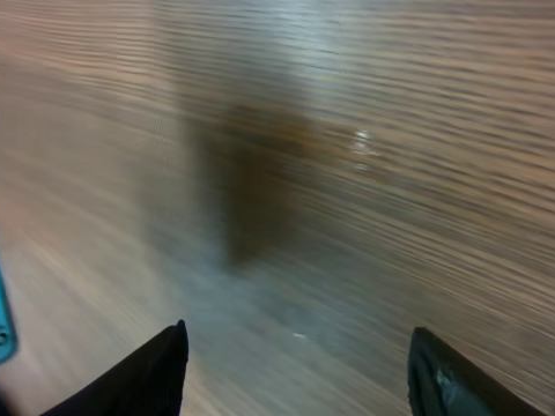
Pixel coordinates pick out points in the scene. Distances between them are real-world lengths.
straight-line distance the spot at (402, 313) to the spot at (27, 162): 12.6 inches
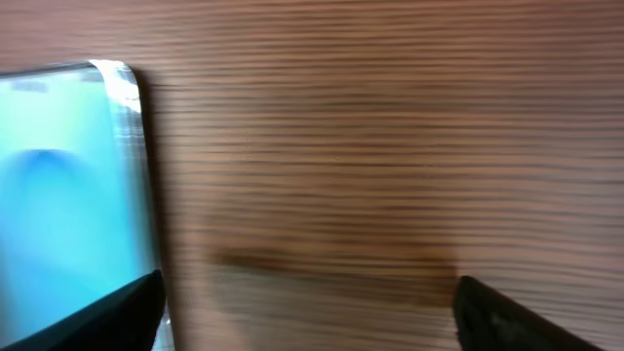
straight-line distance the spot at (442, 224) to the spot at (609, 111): 2.1 inches
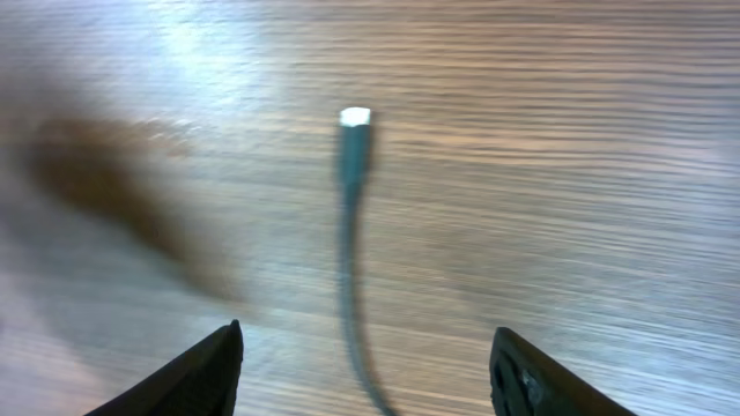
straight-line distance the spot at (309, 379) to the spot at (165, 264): 3.8 inches
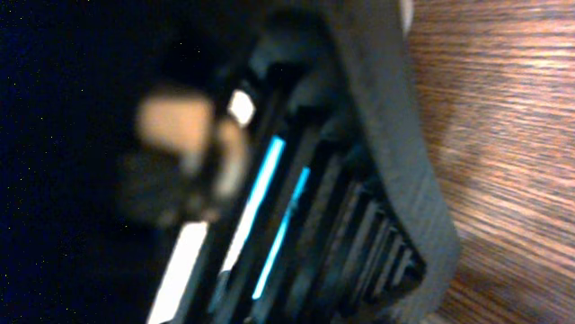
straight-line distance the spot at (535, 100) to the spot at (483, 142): 0.5 inches
